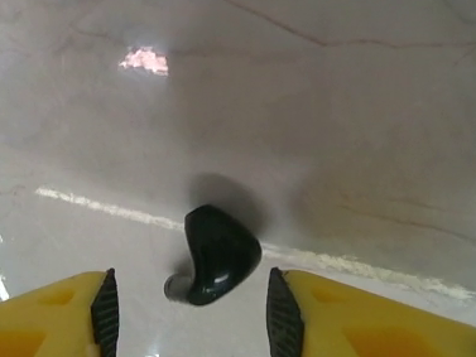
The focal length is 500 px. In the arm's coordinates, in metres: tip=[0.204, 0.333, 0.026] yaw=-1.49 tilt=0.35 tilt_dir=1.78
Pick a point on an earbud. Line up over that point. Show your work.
Earbud: pixel (219, 256)
Where the gripper would land: (197, 282)
Offset right in the image ≈ 0.004 m
Offset up in the image ≈ 0.007 m
Image right, in the arm's axes = (cos(yaw), sin(yaw)) = (cos(-1.49), sin(-1.49)) = (0.081, -0.997)
Image up, in the arm's axes = (-sin(yaw), cos(yaw)) = (0.997, 0.081)
Move = offset right * image right + offset up * image up = 0.004 * (0.081, -0.997) + 0.007 * (0.997, 0.081) = (0.007, -0.003) m
Goal = tip + move = (0.204, 0.333) + (0.007, -0.003) = (0.211, 0.330) m
Distance to move = sqrt(0.007^2 + (-0.003)^2) = 0.008 m
Lined up before moving (within 0.02 m)? 0.008 < 0.02, so yes
